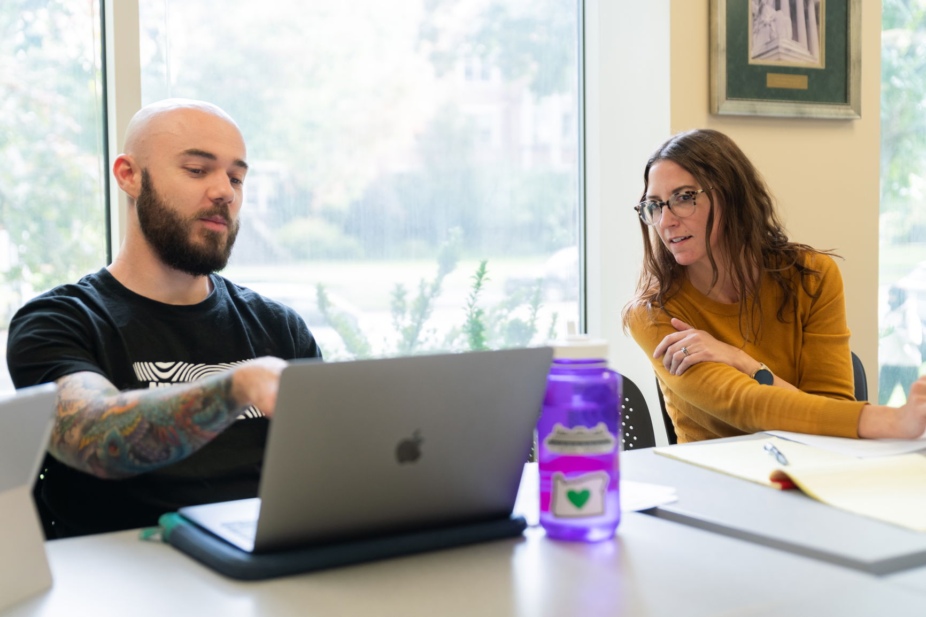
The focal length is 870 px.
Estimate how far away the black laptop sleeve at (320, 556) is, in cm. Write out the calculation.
Endpoints: (160, 531), (519, 535)
Actual span ≈ 36.2 cm
Span in the image = √((519 - 160)² + (535 - 531)²) = 359 px
Distance from the camera = focal length · actual span / span in the image = 870 · 36.2 / 359 = 87.7 cm
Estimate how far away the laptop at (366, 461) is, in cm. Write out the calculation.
Endpoints: (181, 509), (517, 486)
Actual span ≈ 32.8 cm
Span in the image = √((517 - 181)² + (509 - 486)²) = 337 px
Distance from the camera = focal length · actual span / span in the image = 870 · 32.8 / 337 = 84.7 cm
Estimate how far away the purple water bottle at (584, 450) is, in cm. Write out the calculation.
Endpoints: (580, 335), (577, 540)
Actual span ≈ 21.6 cm
Span in the image = √((580 - 577)² + (540 - 335)²) = 205 px
Distance from the camera = focal length · actual span / span in the image = 870 · 21.6 / 205 = 91.7 cm
